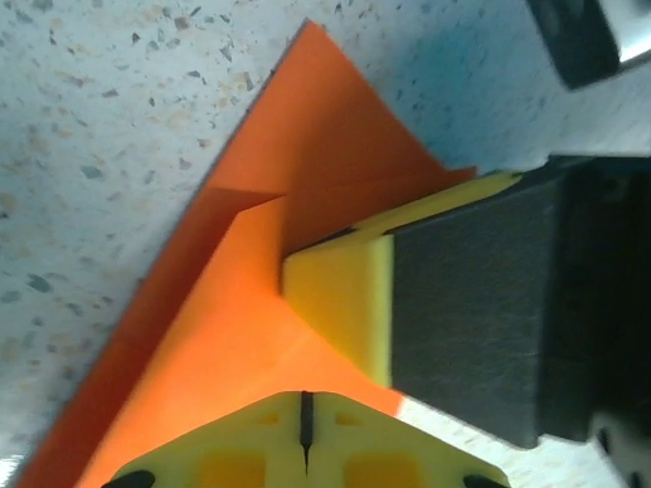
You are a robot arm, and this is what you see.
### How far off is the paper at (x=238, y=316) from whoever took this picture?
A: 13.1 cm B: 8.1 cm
A

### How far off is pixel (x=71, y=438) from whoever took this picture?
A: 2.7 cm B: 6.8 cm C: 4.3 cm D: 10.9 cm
D

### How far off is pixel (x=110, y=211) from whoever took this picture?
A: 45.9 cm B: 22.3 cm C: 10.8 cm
C

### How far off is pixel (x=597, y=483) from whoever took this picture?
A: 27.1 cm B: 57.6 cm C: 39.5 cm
A

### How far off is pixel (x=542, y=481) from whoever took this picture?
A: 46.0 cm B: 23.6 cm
B

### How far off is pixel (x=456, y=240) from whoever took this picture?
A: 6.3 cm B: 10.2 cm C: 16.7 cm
B

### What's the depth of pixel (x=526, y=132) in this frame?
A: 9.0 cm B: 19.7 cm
B

